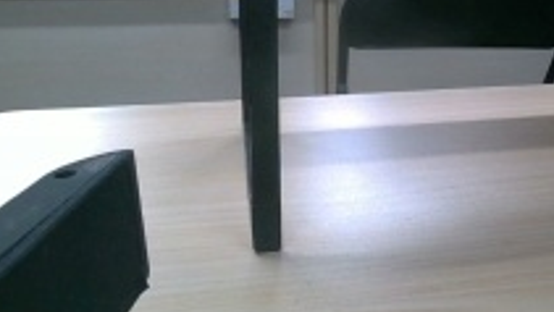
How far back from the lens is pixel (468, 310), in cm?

Approximately 24.1 cm.

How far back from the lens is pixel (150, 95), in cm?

Approximately 158.1 cm.

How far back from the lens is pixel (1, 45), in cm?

Approximately 149.9 cm.

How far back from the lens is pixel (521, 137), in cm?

Approximately 44.9 cm.

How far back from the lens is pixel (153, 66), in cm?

Approximately 155.8 cm.

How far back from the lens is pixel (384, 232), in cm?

Approximately 31.3 cm.

